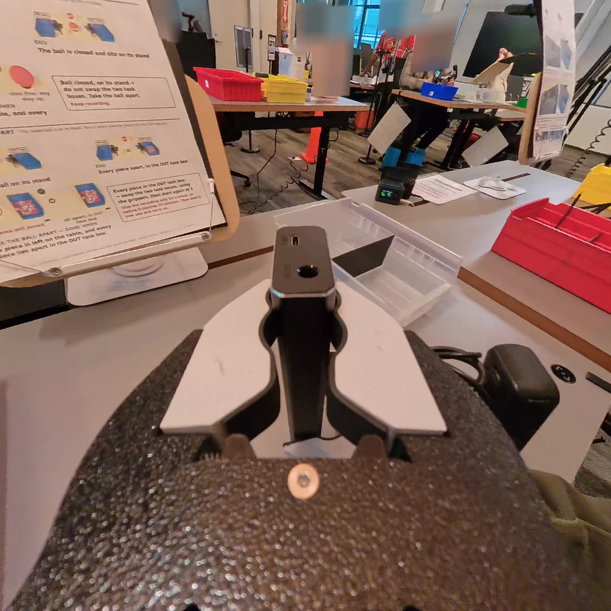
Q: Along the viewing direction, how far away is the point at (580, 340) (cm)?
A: 46 cm
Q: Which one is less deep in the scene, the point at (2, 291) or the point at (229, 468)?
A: the point at (229, 468)
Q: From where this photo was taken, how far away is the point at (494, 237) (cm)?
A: 71 cm
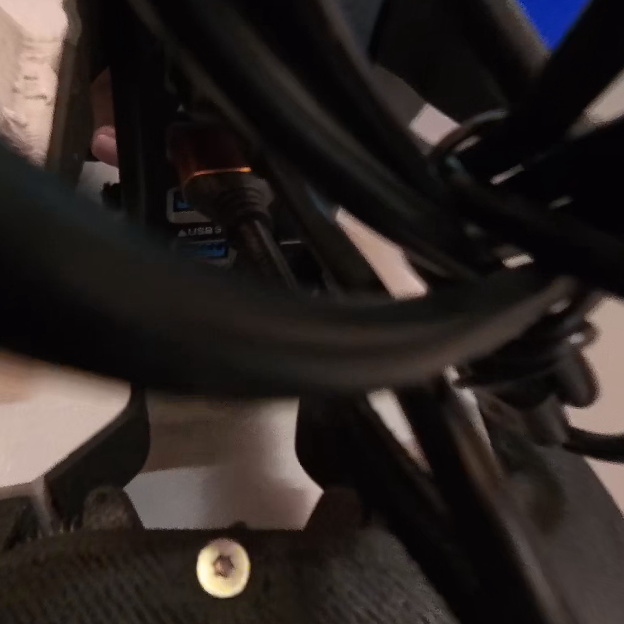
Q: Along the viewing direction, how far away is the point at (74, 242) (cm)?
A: 3 cm
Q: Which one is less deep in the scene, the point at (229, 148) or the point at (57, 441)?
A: the point at (57, 441)
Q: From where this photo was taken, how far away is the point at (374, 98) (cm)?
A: 5 cm
